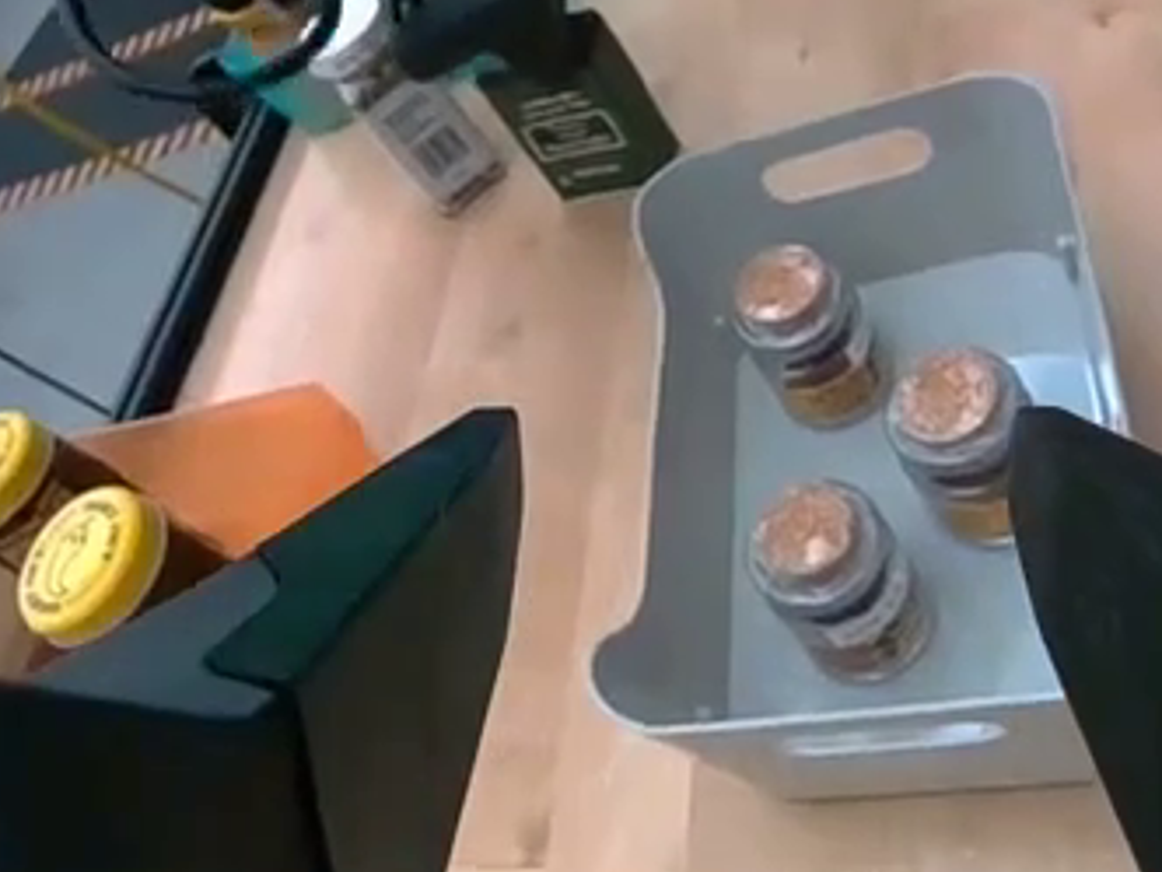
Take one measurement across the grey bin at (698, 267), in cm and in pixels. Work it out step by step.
True span ≈ 20.7 cm
Edges: (832, 798), (901, 101)
Apparent span = √((901 - 832)² + (798 - 101)²) = 700 px
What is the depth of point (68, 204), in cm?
271.3
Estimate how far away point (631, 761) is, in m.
0.349
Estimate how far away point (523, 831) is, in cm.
35.1
